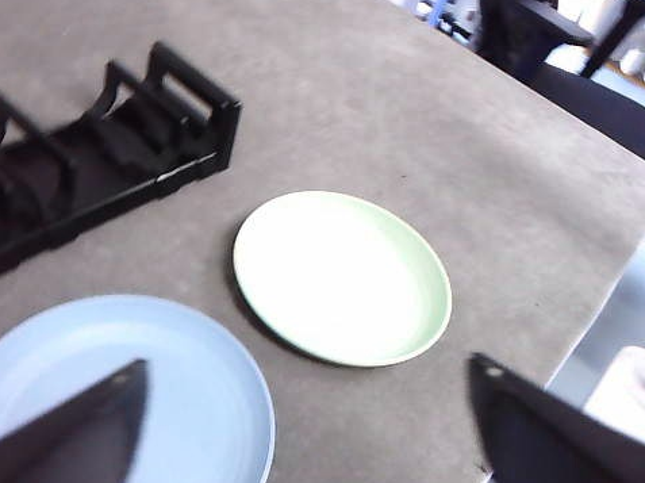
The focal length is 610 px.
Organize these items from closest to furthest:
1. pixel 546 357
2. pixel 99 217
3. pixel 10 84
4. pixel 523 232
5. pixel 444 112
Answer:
pixel 99 217 → pixel 546 357 → pixel 10 84 → pixel 523 232 → pixel 444 112

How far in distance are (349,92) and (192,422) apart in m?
0.516

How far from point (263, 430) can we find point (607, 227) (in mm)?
529

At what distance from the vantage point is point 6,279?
469 millimetres

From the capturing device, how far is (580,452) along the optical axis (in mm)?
90

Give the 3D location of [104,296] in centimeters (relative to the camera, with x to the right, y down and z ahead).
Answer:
(-16.1, 4.1, 44.9)

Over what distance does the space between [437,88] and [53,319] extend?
639 millimetres

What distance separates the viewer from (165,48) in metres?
0.610

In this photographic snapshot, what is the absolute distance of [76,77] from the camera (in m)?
0.666

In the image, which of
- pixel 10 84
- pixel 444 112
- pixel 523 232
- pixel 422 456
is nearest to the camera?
pixel 422 456

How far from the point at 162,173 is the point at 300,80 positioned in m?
0.295

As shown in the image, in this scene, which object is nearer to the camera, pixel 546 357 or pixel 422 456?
pixel 422 456

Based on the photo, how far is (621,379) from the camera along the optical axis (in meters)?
0.582

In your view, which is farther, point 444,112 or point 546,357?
point 444,112

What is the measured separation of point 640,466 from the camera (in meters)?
0.085

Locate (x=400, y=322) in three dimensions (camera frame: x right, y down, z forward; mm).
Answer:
(70, 73, 550)

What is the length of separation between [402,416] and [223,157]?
0.308 meters

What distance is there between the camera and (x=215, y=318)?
1.632ft

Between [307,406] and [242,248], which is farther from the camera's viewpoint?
[242,248]

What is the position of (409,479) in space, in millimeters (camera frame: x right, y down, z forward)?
(63, 174, 447)

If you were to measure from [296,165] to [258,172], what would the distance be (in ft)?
0.156

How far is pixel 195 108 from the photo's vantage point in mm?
609

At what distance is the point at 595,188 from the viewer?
811 mm
